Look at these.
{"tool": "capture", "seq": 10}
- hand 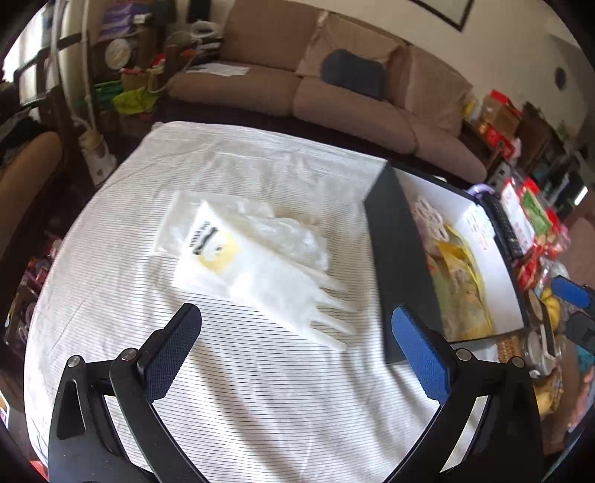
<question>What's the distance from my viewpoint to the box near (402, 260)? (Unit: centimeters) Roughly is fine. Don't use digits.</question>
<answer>Twenty-nine centimetres</answer>
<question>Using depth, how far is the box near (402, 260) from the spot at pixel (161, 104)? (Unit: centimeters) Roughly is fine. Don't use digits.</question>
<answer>One hundred twenty-six centimetres</answer>
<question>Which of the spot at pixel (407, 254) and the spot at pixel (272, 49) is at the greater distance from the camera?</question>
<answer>The spot at pixel (272, 49)</answer>
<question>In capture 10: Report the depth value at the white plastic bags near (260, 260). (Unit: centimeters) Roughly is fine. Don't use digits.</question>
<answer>Twenty-eight centimetres</answer>
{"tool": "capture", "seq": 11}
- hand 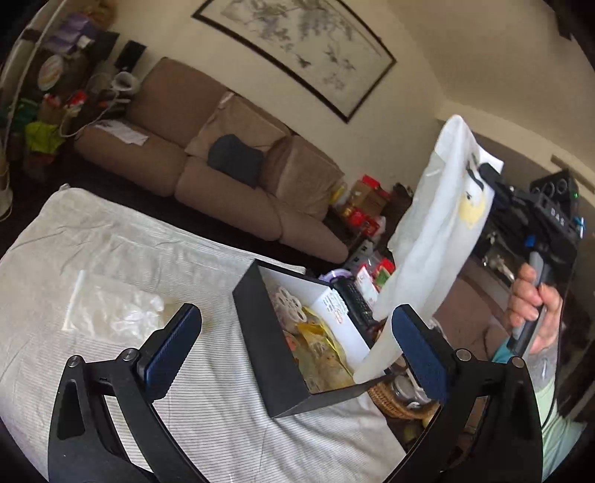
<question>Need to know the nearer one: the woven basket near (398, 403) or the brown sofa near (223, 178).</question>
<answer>The woven basket</answer>
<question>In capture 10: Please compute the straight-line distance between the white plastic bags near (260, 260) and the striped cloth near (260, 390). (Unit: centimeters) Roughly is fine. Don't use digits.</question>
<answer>Sixteen centimetres</answer>
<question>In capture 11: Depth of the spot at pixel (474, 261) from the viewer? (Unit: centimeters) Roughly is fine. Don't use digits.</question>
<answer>One hundred sixty-four centimetres</answer>
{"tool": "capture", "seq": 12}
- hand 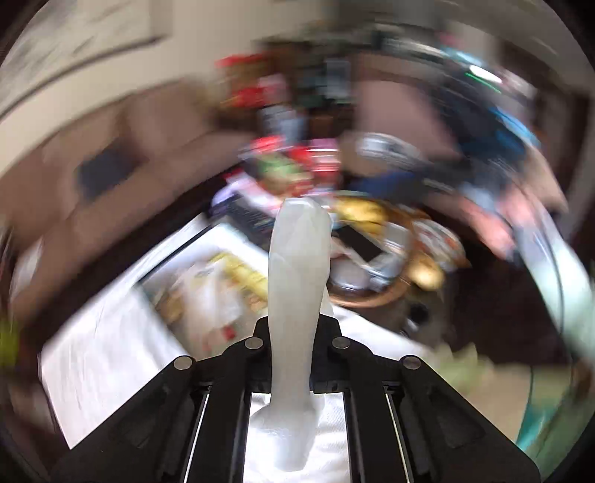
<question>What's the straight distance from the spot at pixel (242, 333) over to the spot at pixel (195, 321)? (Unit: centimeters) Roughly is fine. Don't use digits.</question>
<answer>Eleven centimetres</answer>
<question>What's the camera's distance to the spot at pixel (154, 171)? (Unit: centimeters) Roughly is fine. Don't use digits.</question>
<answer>One hundred fifteen centimetres</answer>
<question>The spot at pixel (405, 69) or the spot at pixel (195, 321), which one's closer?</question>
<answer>The spot at pixel (195, 321)</answer>
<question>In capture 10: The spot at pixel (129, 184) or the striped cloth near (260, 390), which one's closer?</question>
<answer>The striped cloth near (260, 390)</answer>
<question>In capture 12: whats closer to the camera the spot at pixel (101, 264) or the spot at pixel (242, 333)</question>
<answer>The spot at pixel (242, 333)</answer>
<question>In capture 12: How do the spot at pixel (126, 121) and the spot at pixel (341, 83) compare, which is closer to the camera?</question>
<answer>The spot at pixel (126, 121)</answer>
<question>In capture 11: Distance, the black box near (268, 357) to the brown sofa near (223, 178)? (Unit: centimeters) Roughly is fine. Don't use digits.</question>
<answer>One hundred nine centimetres</answer>
